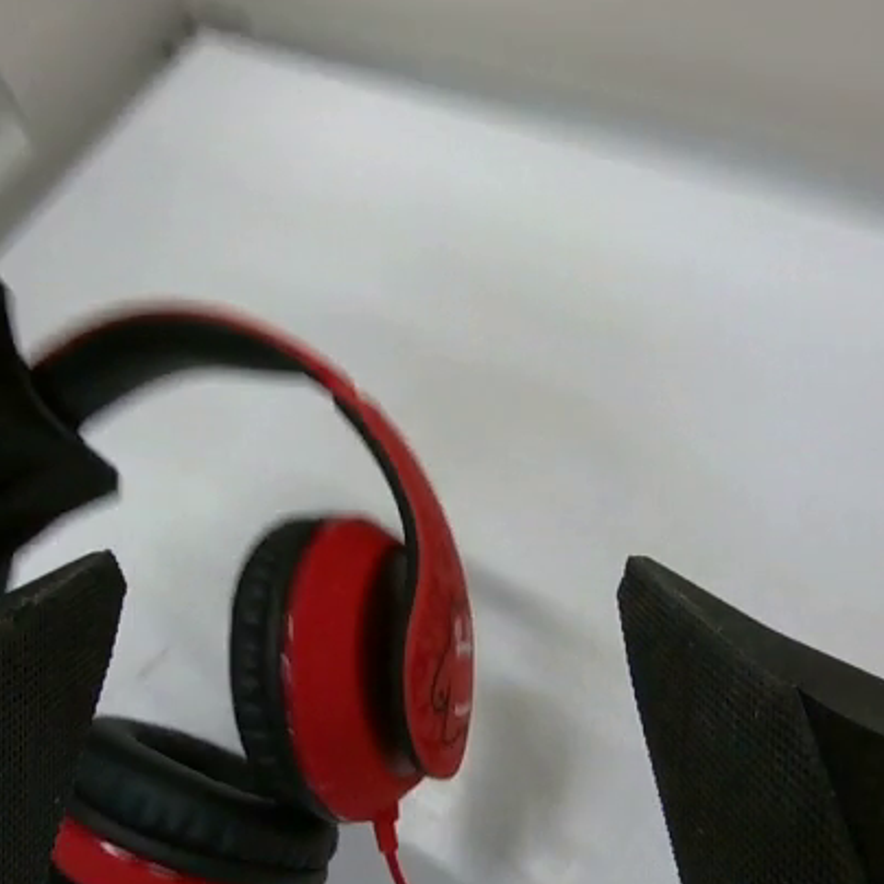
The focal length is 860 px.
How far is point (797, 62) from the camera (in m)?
0.453
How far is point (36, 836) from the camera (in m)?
0.117
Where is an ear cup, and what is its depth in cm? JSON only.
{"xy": [316, 618], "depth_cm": 23.4}
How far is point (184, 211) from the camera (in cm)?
58.9
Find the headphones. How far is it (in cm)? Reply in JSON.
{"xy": [193, 845], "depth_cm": 23.7}
